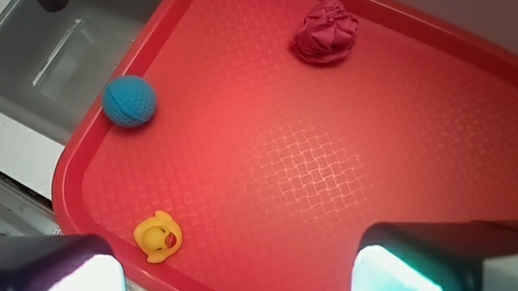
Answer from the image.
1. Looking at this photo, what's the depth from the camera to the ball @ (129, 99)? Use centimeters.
23.1 cm.
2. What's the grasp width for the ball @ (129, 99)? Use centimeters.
4.1 cm.
